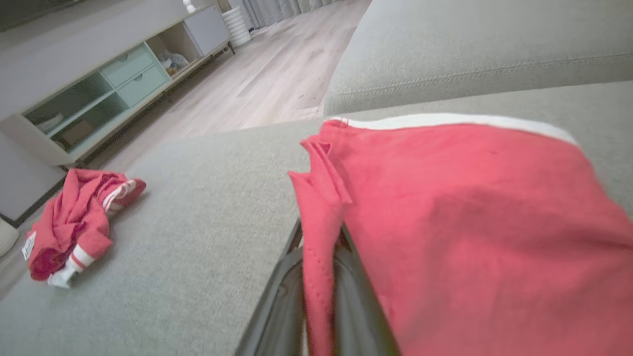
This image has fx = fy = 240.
What's the distance to the cloth near (470, 208) from the camera position? Roughly is fine. Write numbers in words.
fourteen centimetres

What's the distance to the spot at pixel (581, 244) from the camera position? Roughly is fine. Write numbers in words.
eleven centimetres

What's the distance to the spot at pixel (461, 262) from the camera position? Roughly is fine. Write numbers in words.
thirteen centimetres

